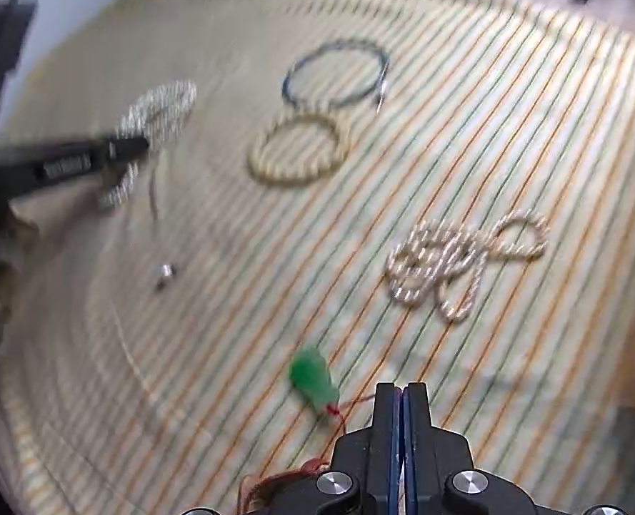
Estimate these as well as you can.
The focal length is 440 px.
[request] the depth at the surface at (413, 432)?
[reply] 9.1 centimetres
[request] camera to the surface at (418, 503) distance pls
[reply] 6.9 centimetres
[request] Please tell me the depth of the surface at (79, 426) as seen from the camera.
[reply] 21.7 centimetres
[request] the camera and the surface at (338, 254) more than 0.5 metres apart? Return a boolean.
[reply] false
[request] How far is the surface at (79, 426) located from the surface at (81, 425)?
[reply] 0.2 centimetres
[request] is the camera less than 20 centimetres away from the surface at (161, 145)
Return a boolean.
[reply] false
